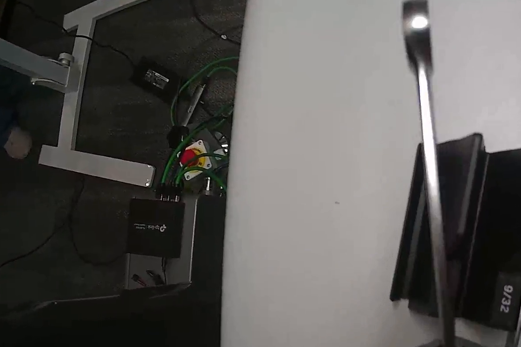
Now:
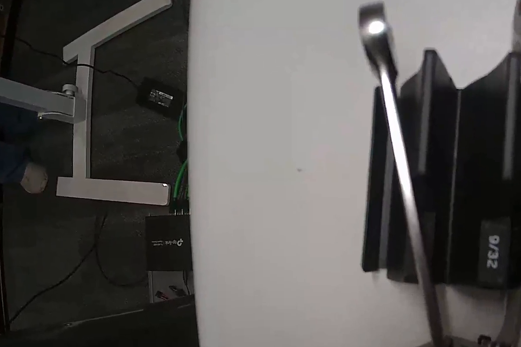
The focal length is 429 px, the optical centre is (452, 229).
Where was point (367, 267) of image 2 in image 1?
[393, 297]
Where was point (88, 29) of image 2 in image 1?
[91, 0]
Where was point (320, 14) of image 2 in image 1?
[370, 67]
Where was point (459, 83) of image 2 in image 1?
[488, 149]
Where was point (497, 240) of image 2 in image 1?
[510, 290]
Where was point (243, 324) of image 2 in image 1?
[270, 335]
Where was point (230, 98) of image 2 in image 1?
[279, 130]
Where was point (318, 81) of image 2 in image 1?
[362, 127]
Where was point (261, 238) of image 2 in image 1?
[295, 260]
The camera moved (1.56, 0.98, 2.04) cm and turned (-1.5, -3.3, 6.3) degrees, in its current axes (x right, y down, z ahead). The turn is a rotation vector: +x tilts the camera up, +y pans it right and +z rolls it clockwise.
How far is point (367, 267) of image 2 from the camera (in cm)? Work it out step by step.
Match in image 1: (393, 297)
Lens distortion: small
Without the rotation = (393, 297) rotated by (1.5, 3.3, -6.3) degrees = (425, 290)
Shift in x = 425 - 367 = 58 px
Pixels from centre = 425 - 452 = -27 px
Depth = (focal length × move right - pixels from centre × move ahead) / shift = (429 × 1.56 - (-27) × 2.04) / 58 = (669.24 - (-55.08)) / 58 = 724.32 / 58 = 12.5 cm
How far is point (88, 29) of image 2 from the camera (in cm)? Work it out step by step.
Match in image 1: (91, 0)
Lens distortion: too large to triangulate
Estimated depth ≈ 117.3 cm
